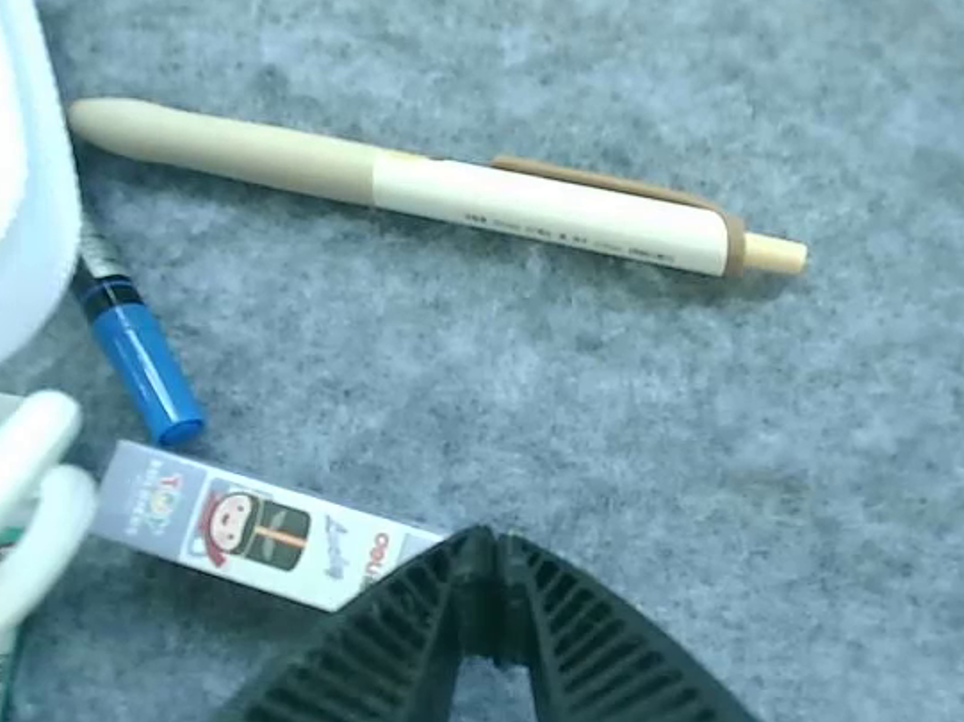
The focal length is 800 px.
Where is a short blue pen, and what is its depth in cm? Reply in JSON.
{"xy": [138, 353], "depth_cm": 14.2}
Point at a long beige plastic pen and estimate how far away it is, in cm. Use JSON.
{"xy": [441, 193], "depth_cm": 14.4}
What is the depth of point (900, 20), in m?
0.15
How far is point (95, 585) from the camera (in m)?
0.14
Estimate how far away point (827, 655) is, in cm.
13.3
